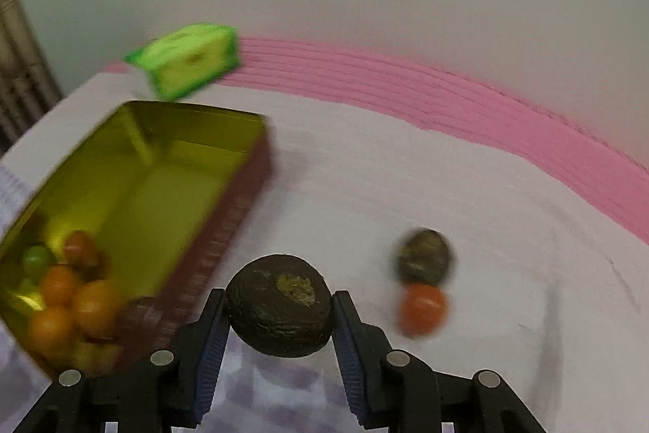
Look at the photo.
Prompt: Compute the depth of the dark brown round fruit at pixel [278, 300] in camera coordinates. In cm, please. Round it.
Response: 10

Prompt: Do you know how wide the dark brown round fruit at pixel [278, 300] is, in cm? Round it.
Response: 4

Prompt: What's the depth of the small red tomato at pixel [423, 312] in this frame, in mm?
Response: 161

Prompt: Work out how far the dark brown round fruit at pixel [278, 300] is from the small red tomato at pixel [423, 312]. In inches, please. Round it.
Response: 4

